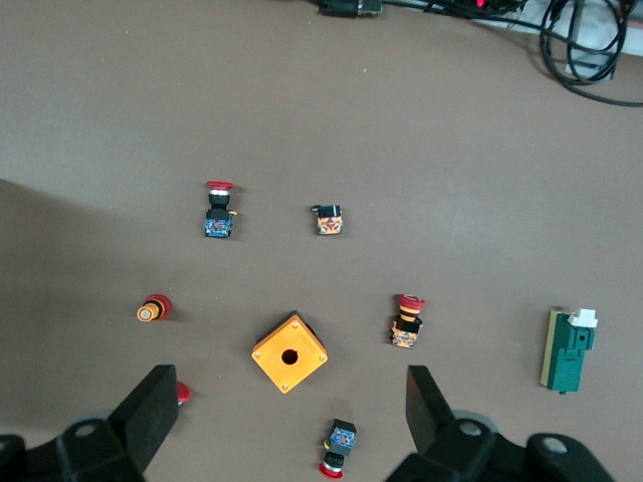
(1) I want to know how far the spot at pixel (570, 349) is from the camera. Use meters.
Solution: 0.585
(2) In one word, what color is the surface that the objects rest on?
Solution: Gray
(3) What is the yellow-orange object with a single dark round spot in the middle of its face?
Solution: A cube-shaped block
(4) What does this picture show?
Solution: Several small toy figures, a yellow-orange block and a green toy piece are scattered on a plain surface, with black gripper fingers at the bottom and cables at the top.
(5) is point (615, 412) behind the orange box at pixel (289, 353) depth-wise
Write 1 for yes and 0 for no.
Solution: 1
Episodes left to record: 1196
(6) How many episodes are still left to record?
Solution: 1196 episodes
